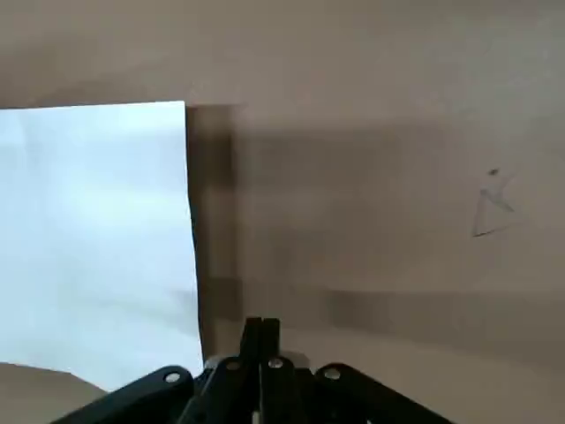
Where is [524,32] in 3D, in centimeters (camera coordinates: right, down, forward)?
(9.4, -7.1, 13.3)

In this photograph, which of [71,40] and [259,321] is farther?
[71,40]

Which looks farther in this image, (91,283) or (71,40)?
(91,283)

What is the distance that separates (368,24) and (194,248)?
0.498 feet

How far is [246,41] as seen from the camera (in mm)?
170

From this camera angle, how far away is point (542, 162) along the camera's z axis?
0.464 feet

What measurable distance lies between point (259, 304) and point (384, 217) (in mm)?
91

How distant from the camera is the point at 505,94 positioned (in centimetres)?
14.0

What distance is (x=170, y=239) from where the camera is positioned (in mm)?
212

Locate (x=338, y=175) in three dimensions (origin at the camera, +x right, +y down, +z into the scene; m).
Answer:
(0.027, -0.019, 0.172)

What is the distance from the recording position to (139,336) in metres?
0.242

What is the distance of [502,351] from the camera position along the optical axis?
16.5 centimetres

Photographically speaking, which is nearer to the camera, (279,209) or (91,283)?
(279,209)

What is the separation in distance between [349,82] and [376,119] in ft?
0.071

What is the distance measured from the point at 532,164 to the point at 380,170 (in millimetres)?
62

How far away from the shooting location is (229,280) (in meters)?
0.208

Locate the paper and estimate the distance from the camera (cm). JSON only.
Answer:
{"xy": [96, 238], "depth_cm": 23.3}

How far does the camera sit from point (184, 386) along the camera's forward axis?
0.332ft
